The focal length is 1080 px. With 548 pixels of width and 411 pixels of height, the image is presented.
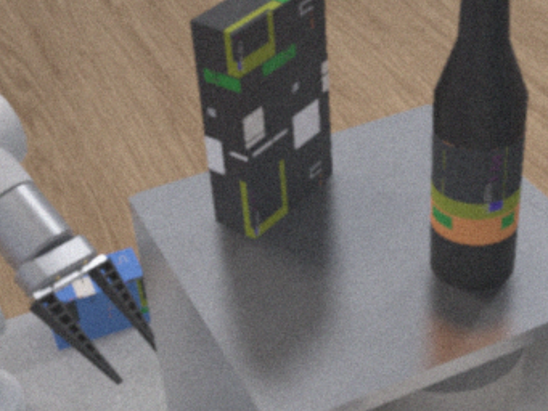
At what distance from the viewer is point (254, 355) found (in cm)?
70.2

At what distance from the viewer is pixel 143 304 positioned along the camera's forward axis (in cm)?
139.1

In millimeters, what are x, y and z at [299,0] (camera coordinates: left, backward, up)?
(-18, -747, 141)

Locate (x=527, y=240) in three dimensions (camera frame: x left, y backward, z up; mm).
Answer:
(-184, -777, -25)

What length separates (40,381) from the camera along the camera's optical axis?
52.66 inches

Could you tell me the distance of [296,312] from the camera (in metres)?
0.733

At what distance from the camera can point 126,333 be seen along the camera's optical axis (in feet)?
4.582

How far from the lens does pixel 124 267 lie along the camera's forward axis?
1.388 metres

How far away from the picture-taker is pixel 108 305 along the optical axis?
1.370m

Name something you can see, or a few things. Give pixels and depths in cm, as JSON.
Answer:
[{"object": "bottle", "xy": [478, 132], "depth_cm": 66.2}, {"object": "box", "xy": [264, 98], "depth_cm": 75.1}]

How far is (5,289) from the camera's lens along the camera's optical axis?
2.493m
